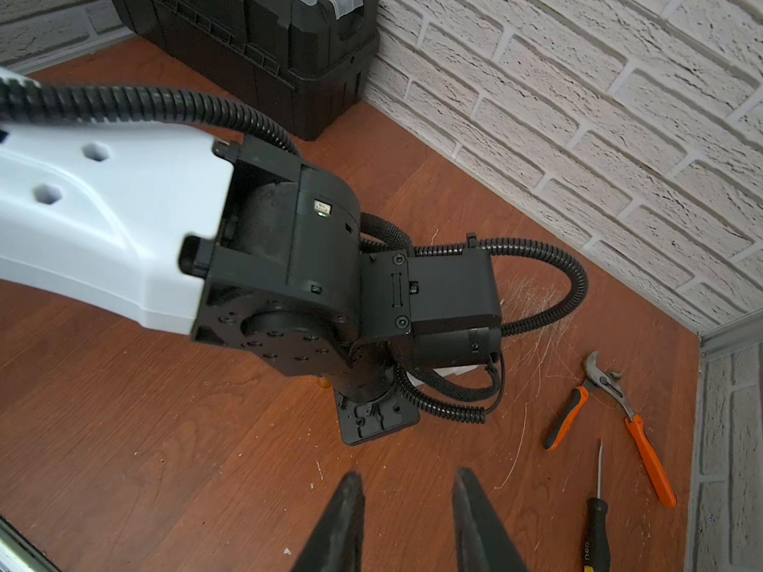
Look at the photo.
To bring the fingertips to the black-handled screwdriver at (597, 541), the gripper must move 211 mm right, 322 mm down and 175 mm forward.
